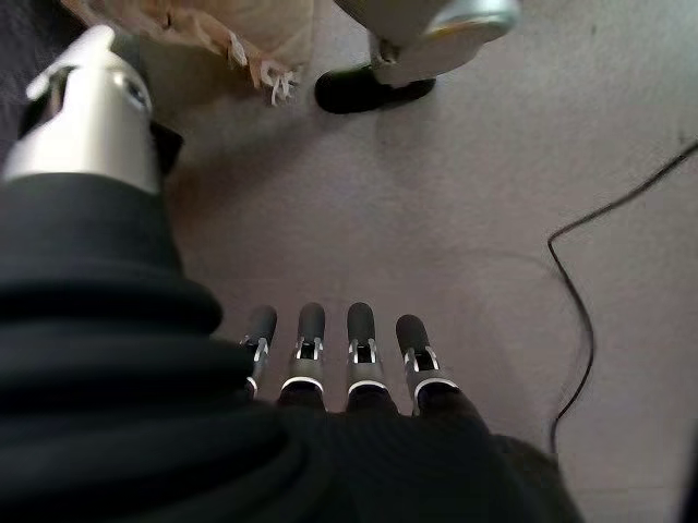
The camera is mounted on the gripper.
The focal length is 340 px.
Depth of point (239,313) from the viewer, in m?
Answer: Approx. 0.680 metres.
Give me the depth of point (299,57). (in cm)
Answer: Approx. 52.0 centimetres.
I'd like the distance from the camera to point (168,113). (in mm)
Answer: Approx. 594 millimetres.
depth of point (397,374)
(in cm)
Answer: Approx. 65.1 centimetres.
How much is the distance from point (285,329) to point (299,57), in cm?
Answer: Approx. 47.7 centimetres.
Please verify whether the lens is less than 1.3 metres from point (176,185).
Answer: Yes.
